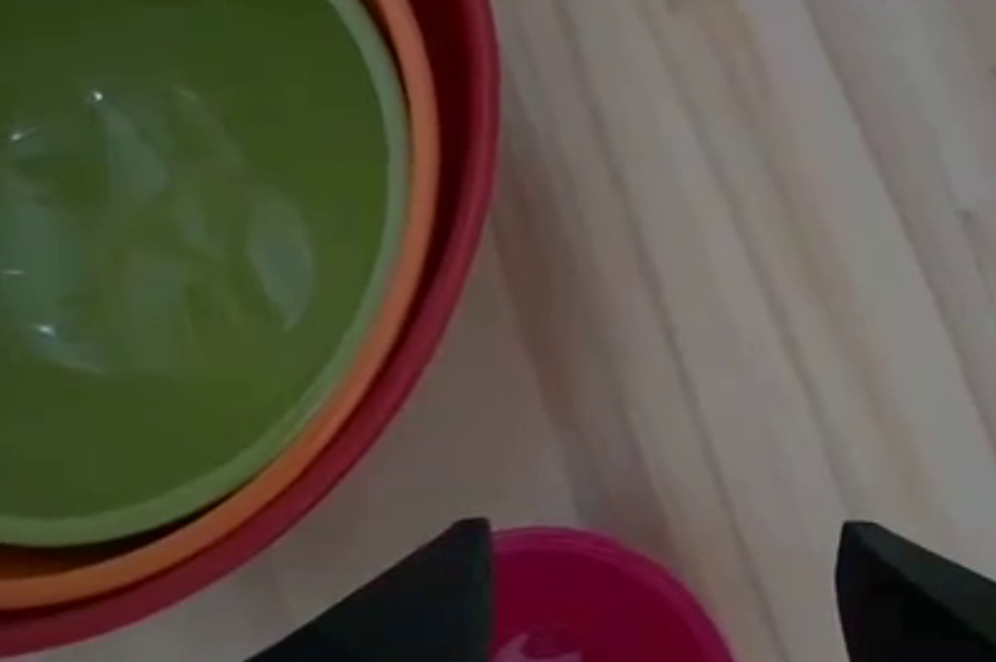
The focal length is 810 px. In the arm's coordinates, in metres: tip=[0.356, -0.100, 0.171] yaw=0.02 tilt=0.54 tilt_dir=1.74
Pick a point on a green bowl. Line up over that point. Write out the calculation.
Green bowl: at (98, 150)
Spot straight below the gripper: (661, 557)
Error right in the picture ≈ -0.187 m
Error up in the picture ≈ 0.136 m
Picture right, in the arm's axes = (cos(yaw), sin(yaw)) = (cos(0.02), sin(0.02)) = (1.000, 0.020)
Picture up, in the arm's axes = (-sin(yaw), cos(yaw)) = (-0.020, 1.000)
Move = error right × picture right + error up × picture up = -0.187 × (1.000, 0.020) + 0.136 × (-0.020, 1.000) = (-0.190, 0.132) m
New position = tip + move = (0.356, -0.100) + (-0.190, 0.132) = (0.166, 0.032) m
Distance to move = √((-0.190)² + 0.132²) = 0.231 m
Lined up before moving (within 0.02 m)? 0.231 ≥ 0.02, so no
